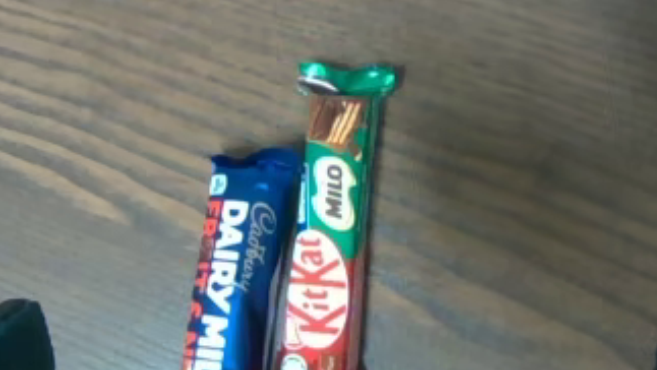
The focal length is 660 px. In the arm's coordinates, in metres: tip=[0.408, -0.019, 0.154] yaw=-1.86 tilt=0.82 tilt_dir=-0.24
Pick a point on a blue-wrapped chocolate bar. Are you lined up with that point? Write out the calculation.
Blue-wrapped chocolate bar: at (253, 181)
Spot straight below the gripper: (368, 348)
Gap right in the image ≈ -0.043 m
Gap up in the image ≈ 0.059 m
Image right, in the arm's axes = (cos(yaw), sin(yaw)) = (cos(-1.86), sin(-1.86)) = (-0.285, -0.958)
Image up, in the arm's axes = (-sin(yaw), cos(yaw)) = (0.958, -0.285)
Move = gap right * image right + gap up * image up = -0.043 * (-0.285, -0.958) + 0.059 * (0.958, -0.285) = (0.069, 0.024) m
New position = tip + move = (0.408, -0.019) + (0.069, 0.024) = (0.477, 0.005) m
Distance to move = sqrt(0.069^2 + 0.024^2) = 0.073 m
Lined up (within 0.02 m)? 0.073 >= 0.02, so no
